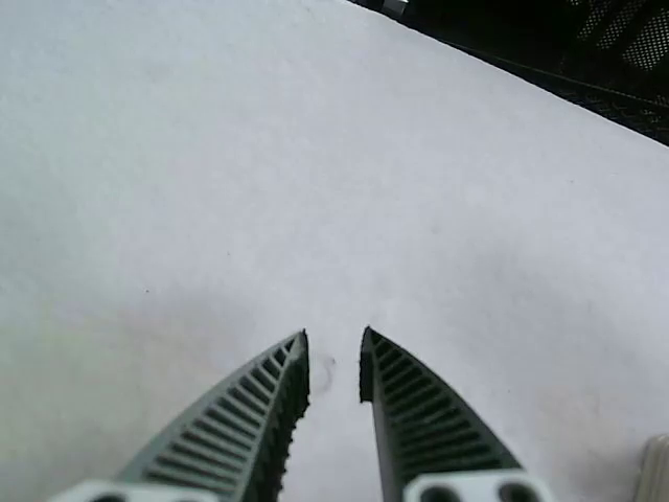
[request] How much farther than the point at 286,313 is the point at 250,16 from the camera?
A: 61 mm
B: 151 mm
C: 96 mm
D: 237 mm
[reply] C: 96 mm
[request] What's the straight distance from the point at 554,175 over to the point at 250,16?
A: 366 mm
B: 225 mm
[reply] B: 225 mm
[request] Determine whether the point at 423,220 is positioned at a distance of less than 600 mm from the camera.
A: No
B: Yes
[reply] B: Yes
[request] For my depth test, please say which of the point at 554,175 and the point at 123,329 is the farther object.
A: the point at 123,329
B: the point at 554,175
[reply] B: the point at 554,175
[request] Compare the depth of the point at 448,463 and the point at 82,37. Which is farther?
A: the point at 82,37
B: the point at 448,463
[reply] A: the point at 82,37
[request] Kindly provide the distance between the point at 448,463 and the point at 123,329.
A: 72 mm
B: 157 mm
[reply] B: 157 mm
